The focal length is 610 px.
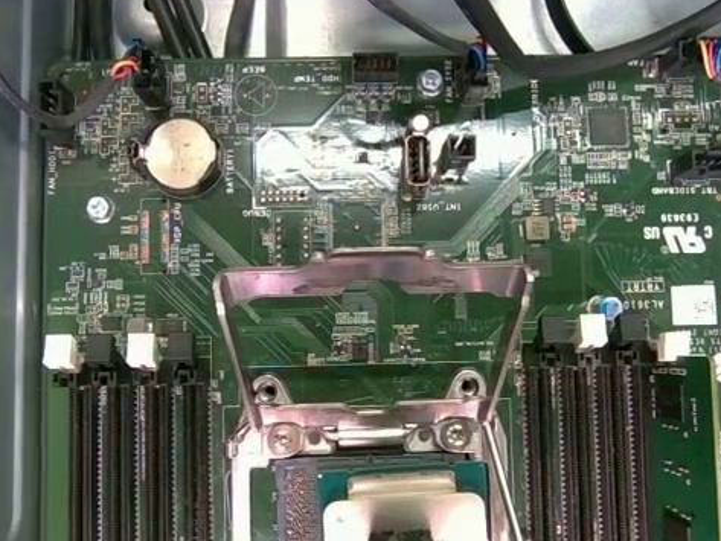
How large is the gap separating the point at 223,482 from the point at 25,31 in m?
0.14

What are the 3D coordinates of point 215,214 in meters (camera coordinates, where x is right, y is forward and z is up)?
(-0.041, 0.173, 0.016)

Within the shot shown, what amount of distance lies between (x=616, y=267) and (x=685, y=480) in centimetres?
6.1

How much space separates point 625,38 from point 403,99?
7.9 cm

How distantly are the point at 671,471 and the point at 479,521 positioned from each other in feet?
0.17

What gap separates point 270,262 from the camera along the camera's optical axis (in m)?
0.17

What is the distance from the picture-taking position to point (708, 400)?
13.8 centimetres

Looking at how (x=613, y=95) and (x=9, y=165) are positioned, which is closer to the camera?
(x=9, y=165)

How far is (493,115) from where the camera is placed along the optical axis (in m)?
0.18

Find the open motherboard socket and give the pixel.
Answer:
[288, 538]

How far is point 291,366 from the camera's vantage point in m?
0.17

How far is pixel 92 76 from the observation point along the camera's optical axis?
17.8 cm

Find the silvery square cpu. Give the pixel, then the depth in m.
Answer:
(455,523), 0.155 m

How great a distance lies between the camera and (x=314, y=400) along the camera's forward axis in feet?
0.55

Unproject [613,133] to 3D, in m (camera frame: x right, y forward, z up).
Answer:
(0.074, 0.179, 0.040)

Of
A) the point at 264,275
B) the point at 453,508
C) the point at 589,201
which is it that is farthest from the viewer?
the point at 589,201

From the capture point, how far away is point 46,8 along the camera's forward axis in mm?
182

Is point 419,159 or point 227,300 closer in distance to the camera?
point 227,300

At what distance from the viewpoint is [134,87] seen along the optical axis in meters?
0.17
